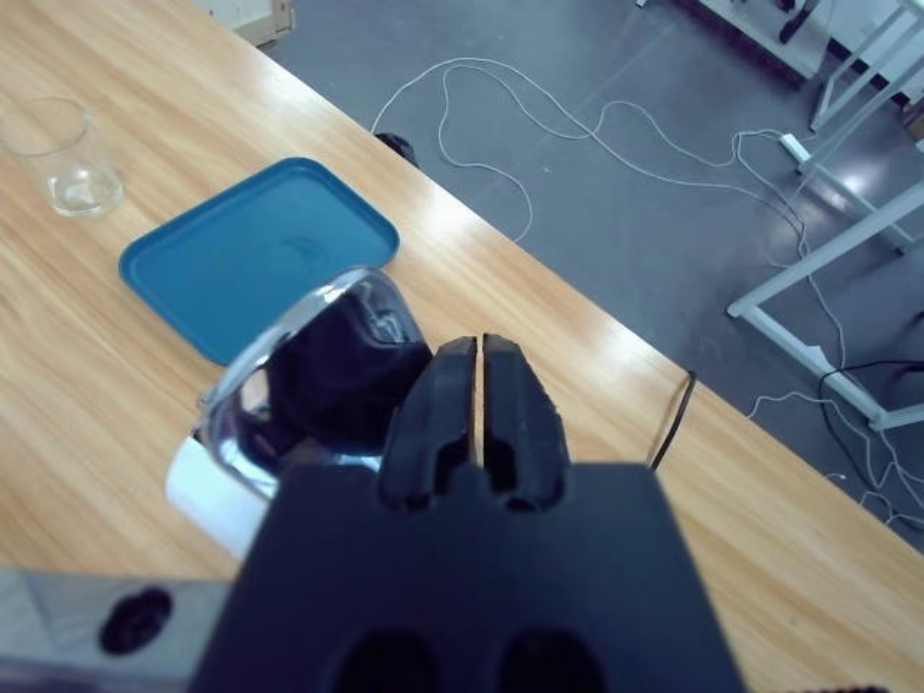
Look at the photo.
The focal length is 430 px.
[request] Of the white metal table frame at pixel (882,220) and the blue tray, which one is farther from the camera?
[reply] The white metal table frame.
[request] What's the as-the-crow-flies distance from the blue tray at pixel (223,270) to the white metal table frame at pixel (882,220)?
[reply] About 163.1 centimetres.
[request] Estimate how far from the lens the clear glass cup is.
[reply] About 40.9 centimetres.
